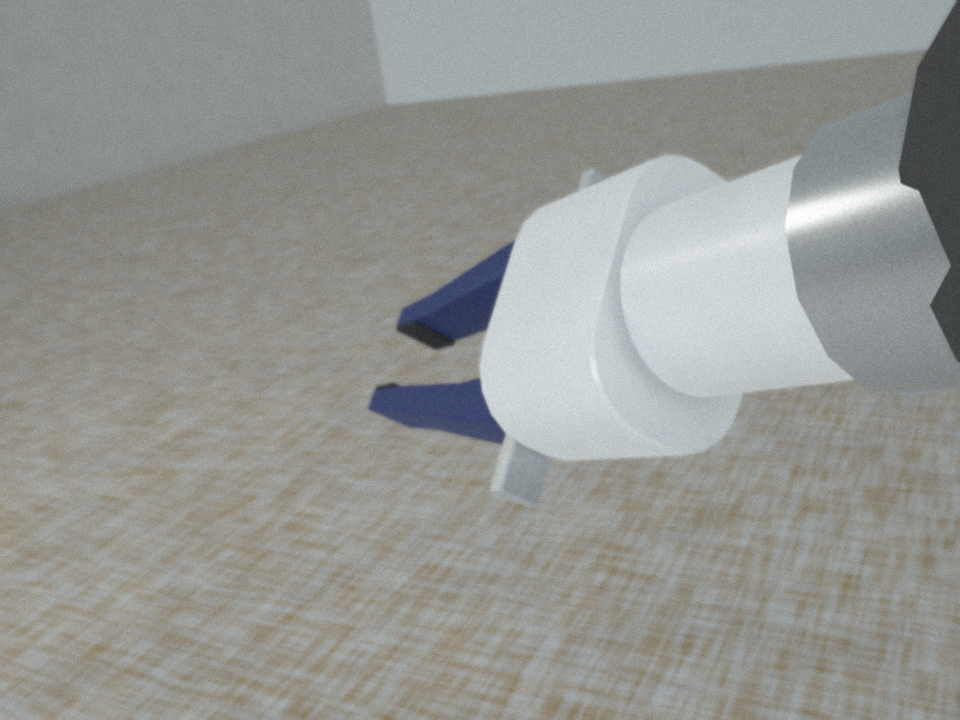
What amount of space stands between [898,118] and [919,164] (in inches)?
0.65

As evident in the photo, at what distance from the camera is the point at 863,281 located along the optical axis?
0.529 ft

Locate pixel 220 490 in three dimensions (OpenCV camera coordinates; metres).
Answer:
(-0.272, 0.137, 0.983)

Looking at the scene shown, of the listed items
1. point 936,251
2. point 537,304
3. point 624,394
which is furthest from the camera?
point 537,304

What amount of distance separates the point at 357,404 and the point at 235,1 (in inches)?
151.78

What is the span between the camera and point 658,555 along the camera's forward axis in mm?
757

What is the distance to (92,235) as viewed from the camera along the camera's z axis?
2.633 metres

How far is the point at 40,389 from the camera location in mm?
1390

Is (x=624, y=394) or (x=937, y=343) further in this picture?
(x=624, y=394)

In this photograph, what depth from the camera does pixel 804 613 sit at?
664mm

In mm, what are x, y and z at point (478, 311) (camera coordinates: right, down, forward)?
(-1, -17, 327)

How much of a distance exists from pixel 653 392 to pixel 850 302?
66mm

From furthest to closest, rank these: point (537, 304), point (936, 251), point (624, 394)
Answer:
point (537, 304) → point (624, 394) → point (936, 251)

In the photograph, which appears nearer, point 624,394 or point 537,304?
point 624,394

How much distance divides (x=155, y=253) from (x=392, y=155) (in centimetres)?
128.0

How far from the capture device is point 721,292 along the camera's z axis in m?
0.193

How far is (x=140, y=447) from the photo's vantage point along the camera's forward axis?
112.5cm

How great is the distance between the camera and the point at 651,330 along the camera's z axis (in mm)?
213

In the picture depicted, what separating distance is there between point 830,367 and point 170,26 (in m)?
4.414

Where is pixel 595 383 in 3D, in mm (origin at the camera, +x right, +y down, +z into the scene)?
(27, 5, 217)

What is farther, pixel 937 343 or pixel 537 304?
pixel 537 304

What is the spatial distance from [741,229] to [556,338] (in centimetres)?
5.6

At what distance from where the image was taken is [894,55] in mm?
4139
